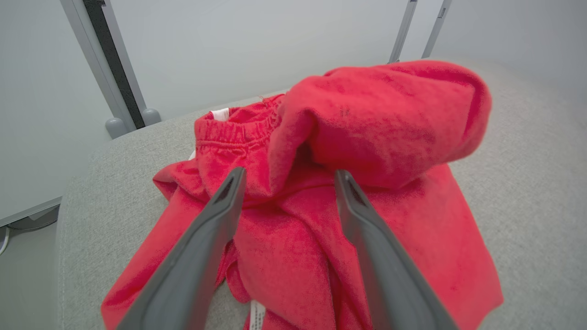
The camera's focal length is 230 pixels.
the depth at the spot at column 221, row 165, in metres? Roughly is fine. The depth is 0.15m.
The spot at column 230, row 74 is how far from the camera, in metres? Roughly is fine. The camera is 0.61m from the spot at column 230, row 74.
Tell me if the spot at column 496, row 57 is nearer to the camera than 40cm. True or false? False.
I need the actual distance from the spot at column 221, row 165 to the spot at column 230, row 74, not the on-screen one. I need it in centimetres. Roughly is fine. That's roughly 54cm.
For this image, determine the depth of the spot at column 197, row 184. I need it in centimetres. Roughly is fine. Maybe 16cm.
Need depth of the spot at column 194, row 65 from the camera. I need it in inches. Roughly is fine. About 21in from the camera.
